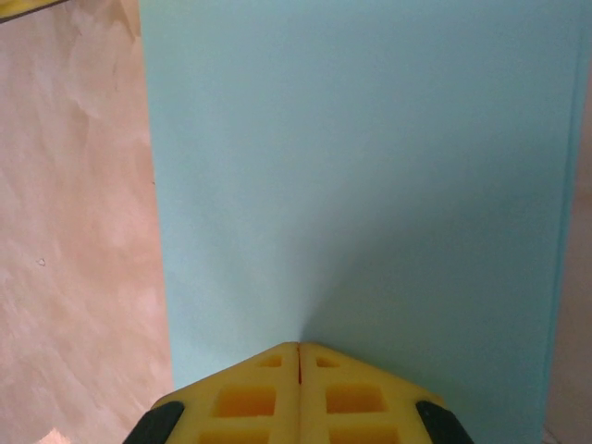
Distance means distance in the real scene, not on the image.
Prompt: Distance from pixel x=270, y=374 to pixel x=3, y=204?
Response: Roughly 16.2 cm.

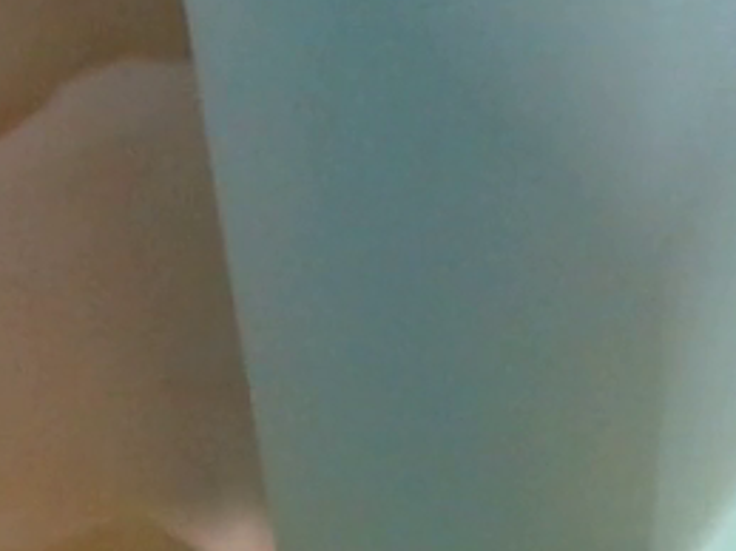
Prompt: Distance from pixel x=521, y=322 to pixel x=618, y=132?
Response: Roughly 1.6 cm.

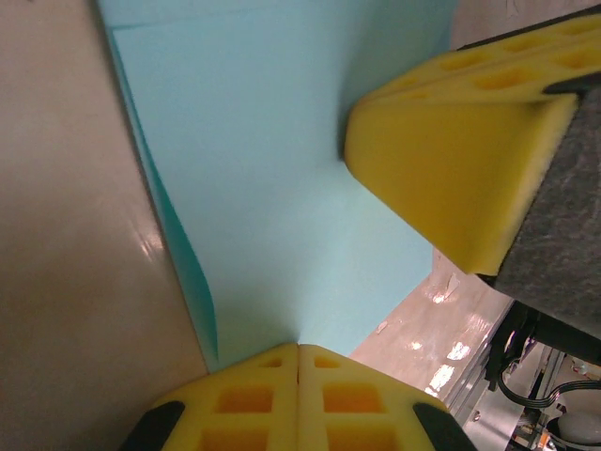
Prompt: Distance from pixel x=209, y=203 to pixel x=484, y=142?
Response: Roughly 4.6 cm.

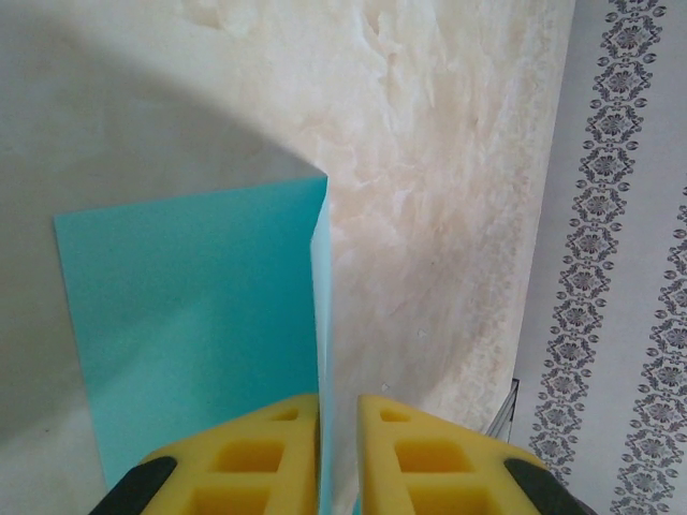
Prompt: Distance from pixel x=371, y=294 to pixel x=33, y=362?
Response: Roughly 14.7 cm.

